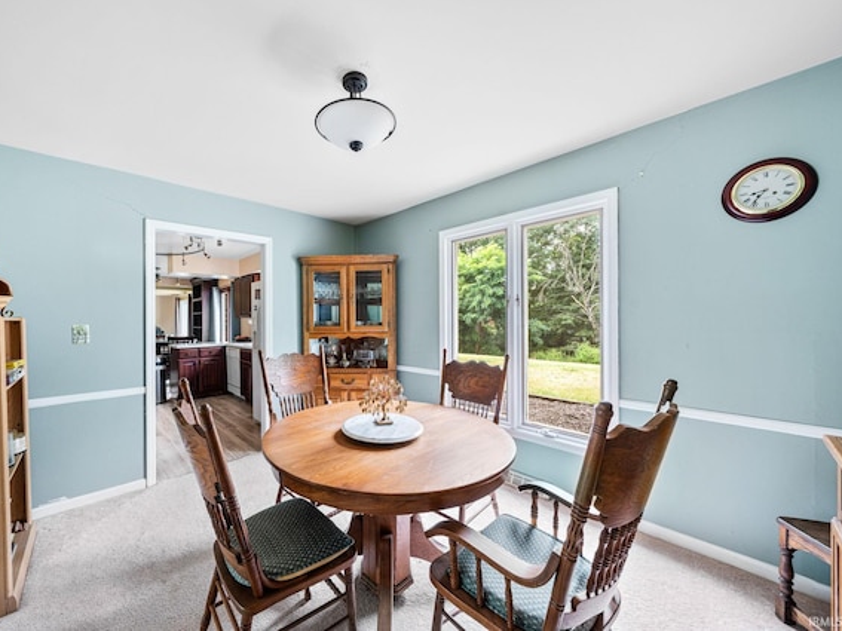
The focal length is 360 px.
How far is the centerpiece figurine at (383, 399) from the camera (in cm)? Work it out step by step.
Edge pixels: (382, 373), (382, 425)
Real size ≈ 25.4 cm
Size in the image = 425 - 373 = 52 px
Depth = focal length * real size / size in the image = 360 * 25.4 / 52 = 175.8 cm
